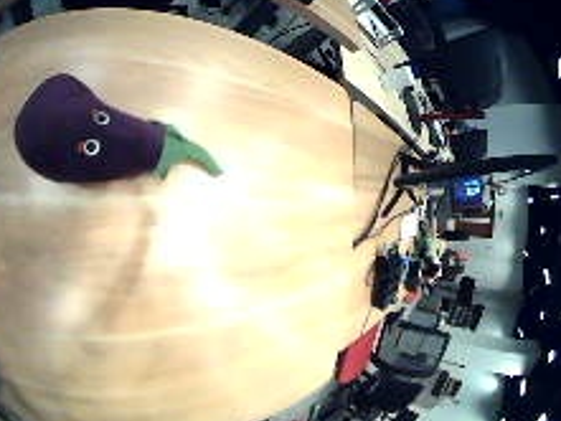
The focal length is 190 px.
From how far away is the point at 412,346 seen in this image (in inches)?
119.53

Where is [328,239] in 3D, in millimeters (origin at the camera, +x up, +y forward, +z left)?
(-56, 352, -91)

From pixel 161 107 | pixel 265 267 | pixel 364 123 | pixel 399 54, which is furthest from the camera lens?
pixel 399 54

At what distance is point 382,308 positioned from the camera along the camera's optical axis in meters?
0.55

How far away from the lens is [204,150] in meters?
0.19

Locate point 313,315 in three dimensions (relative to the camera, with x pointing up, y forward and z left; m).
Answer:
(-0.204, 0.339, -0.065)

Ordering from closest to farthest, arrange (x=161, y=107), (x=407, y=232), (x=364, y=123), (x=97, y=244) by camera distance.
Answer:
(x=97, y=244) < (x=161, y=107) < (x=364, y=123) < (x=407, y=232)

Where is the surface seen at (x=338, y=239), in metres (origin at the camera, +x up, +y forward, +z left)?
(-0.059, 0.372, -0.117)

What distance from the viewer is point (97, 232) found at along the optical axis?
0.14 metres

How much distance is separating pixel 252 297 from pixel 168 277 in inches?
4.76

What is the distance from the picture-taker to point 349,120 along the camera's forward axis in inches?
15.30

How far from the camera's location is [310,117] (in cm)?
31.6

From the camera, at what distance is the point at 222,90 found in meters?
0.22

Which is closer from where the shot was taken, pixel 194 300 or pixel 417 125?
pixel 194 300

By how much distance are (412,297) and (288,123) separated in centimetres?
243.7

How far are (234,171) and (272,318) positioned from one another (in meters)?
0.23

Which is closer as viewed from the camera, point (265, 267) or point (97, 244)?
point (97, 244)

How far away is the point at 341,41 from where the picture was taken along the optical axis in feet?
0.98

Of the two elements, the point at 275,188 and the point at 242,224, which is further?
the point at 275,188

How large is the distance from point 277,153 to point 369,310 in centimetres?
61.8

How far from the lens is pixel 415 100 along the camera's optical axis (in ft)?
2.79

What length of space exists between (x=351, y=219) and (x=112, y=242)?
0.41 m

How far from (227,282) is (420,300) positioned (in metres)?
5.17
